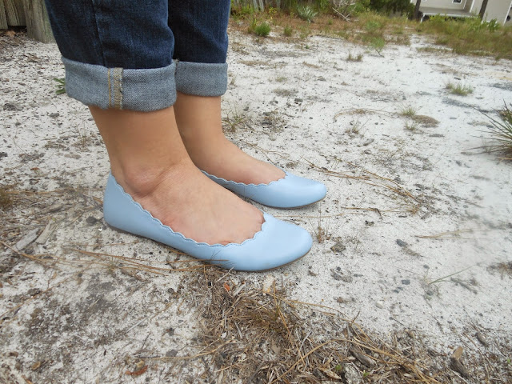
| camera depth of the rolled denim cuff at pixel (121, 86) | 44.1 centimetres |
| depth separation point (54, 7) to point (149, 315) | 9.0 centimetres |
| camera range to the pale blue flat shoe at pixel (226, 256) | 54.5 centimetres |
| closer: point (450, 173) or the shoe sole at pixel (203, 261) | The shoe sole at pixel (203, 261) |
| depth at point (323, 288) | 55.5 centimetres |
| line length the shoe sole at pixel (203, 261) to the pale blue flat shoe at pixel (226, 256) | 3.6 centimetres |
